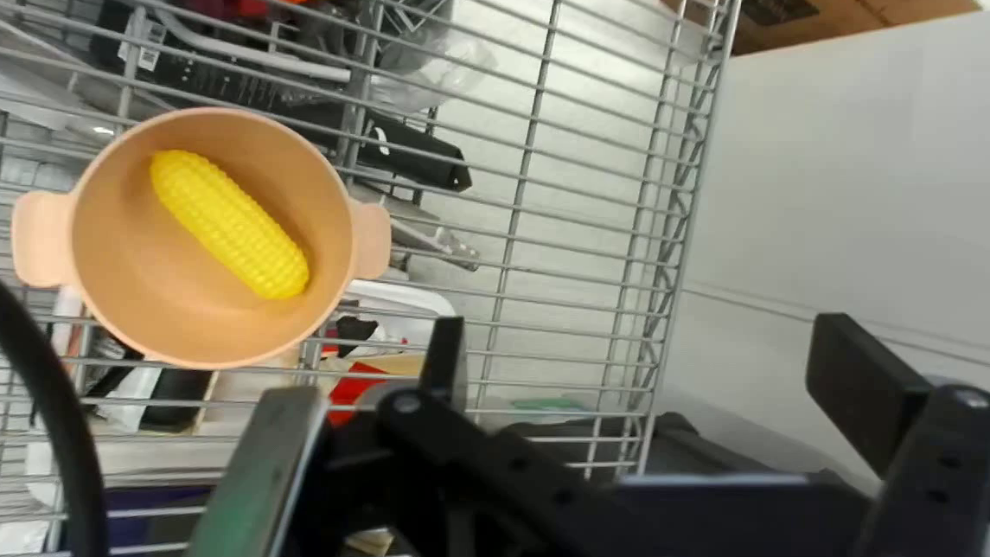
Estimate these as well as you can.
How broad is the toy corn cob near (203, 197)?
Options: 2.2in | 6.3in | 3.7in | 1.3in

1.3in

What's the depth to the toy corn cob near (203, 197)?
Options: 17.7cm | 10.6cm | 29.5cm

29.5cm

